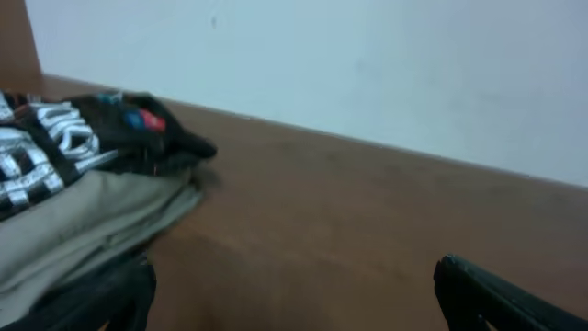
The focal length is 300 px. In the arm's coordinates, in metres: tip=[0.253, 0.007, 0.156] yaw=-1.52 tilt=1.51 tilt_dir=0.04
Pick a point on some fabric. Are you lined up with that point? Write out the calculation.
Fabric: pixel (62, 238)
Where the gripper would land, going straight down: below the image
Offset right in the image ~ -0.148 m
Offset up in the image ~ 0.092 m
Image right, in the arm's axes = (cos(yaw), sin(yaw)) = (cos(-1.52), sin(-1.52)) = (0.051, -0.999)
Image up, in the arm's axes = (-sin(yaw), cos(yaw)) = (0.999, 0.051)
Move = offset right * image right + offset up * image up = -0.148 * (0.051, -0.999) + 0.092 * (0.999, 0.051) = (0.084, 0.153) m
Target = tip + move = (0.253, 0.007) + (0.084, 0.153) = (0.337, 0.160) m
Length of the move = sqrt(0.084**2 + 0.153**2) = 0.175 m
Lined up (within 0.02 m)? 0.175 >= 0.02, so no
